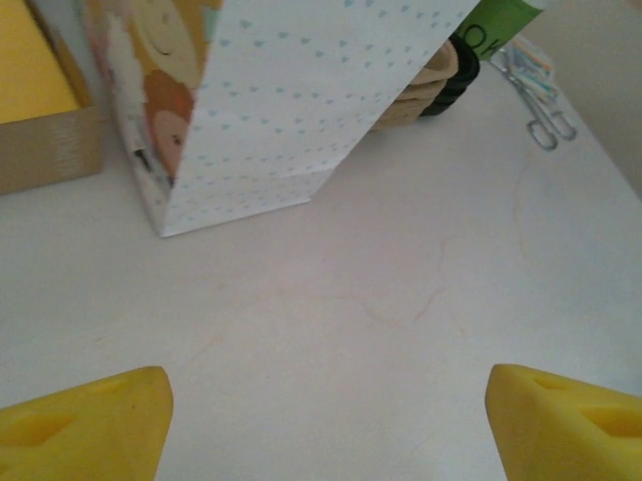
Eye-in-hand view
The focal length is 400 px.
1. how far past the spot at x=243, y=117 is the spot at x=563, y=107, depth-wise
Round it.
41 centimeters.
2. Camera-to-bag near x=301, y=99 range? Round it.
17 centimeters.
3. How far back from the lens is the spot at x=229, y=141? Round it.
18 centimeters.
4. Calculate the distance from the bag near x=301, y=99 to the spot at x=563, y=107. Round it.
56 centimeters.
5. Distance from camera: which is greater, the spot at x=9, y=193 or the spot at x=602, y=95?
The spot at x=602, y=95.
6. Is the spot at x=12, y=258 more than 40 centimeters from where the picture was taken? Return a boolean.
False
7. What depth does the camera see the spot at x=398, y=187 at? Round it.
35 centimeters.
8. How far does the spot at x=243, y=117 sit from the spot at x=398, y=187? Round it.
21 centimeters.
